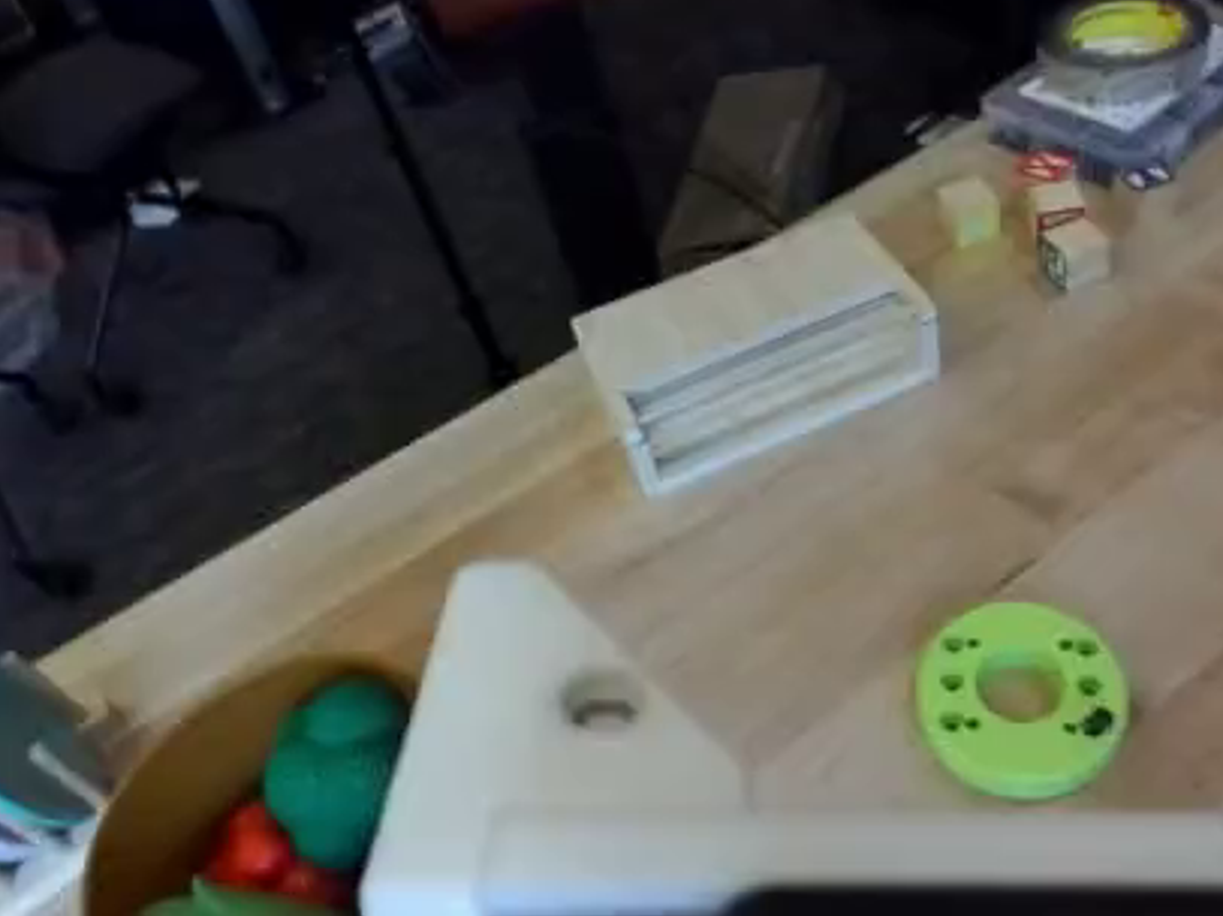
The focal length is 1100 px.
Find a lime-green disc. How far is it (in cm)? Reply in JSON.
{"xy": [1016, 757], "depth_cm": 44.9}
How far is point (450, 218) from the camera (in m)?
2.512
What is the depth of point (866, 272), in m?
0.634
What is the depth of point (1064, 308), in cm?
65.9
